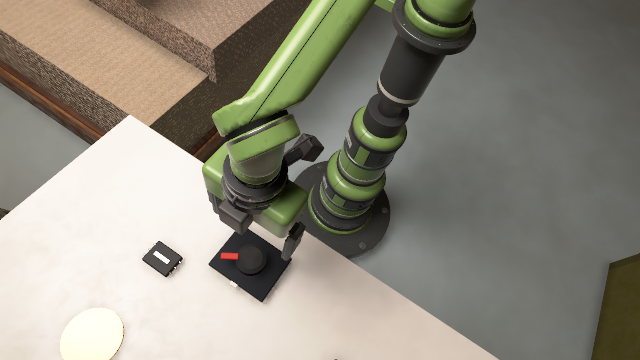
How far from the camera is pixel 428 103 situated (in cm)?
191.3

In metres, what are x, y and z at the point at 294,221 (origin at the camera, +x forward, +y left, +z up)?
(0.406, 0.027, -0.045)

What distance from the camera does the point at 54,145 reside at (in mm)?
1481

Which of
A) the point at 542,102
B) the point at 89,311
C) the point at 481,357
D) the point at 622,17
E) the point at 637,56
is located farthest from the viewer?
the point at 622,17

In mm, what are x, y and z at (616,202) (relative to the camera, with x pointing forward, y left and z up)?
(1808, -1424, -108)

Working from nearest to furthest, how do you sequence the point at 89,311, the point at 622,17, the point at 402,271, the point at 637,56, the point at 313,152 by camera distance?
the point at 313,152
the point at 89,311
the point at 402,271
the point at 637,56
the point at 622,17

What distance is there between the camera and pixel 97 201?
593 millimetres

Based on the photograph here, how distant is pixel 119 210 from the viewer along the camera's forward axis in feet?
1.94

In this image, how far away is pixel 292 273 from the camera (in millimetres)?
589

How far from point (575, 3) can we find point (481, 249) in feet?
6.88

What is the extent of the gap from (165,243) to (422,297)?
111.7 cm

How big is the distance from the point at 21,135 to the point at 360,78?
4.878ft

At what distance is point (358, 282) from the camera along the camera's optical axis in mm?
600

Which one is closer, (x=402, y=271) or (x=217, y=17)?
(x=217, y=17)

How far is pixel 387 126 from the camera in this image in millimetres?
955

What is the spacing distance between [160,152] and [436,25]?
21.26 inches

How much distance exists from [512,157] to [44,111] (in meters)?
2.05

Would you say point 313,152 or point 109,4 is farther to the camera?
point 109,4

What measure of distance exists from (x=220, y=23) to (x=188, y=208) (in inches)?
26.84

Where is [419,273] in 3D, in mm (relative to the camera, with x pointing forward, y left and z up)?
(1477, -390, -367)

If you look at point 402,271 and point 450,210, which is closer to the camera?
point 402,271

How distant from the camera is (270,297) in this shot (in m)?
0.57

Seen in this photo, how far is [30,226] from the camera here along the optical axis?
1.834 ft
